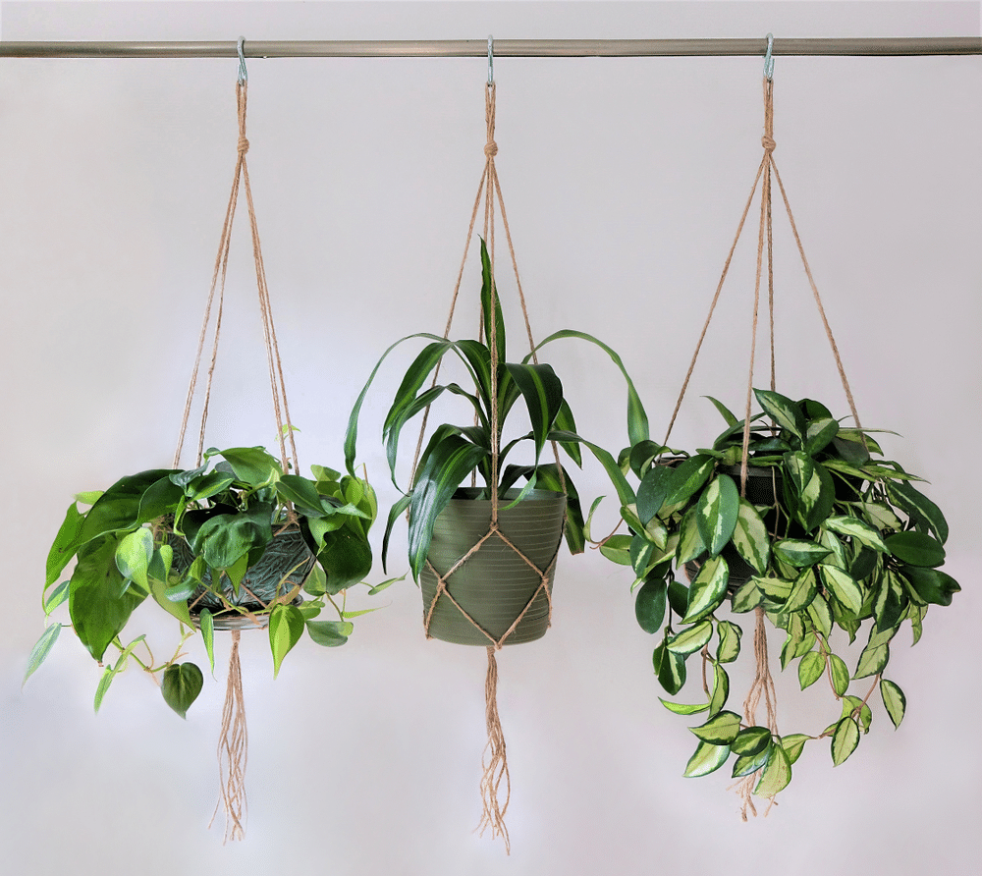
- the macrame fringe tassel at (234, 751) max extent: 0.9 ft.
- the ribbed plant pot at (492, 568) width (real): 0.7 ft.
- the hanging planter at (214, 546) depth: 4.5 ft.
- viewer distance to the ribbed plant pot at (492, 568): 4.9 ft.
